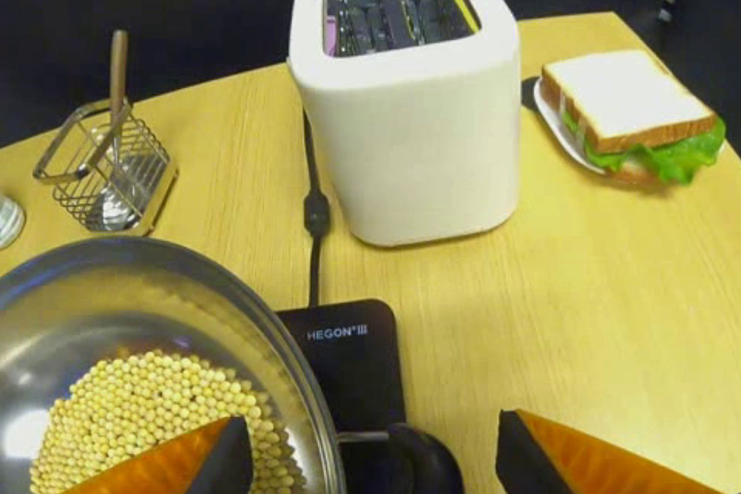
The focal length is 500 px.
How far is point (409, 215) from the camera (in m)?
0.30
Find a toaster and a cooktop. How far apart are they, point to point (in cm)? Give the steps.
Toaster: at (408, 91), depth ≈ 22.8 cm
Cooktop: at (351, 369), depth ≈ 24.4 cm
Gap across the image ≈ 15.9 cm
Depth gap = 24.4 − 22.8 = 1.6 cm
Straight-line distance = √(gap across the image² + depth gap²) = √(15.9² + 1.6²) = 16.0 cm
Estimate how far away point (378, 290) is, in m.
0.32
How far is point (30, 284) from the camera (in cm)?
22.9
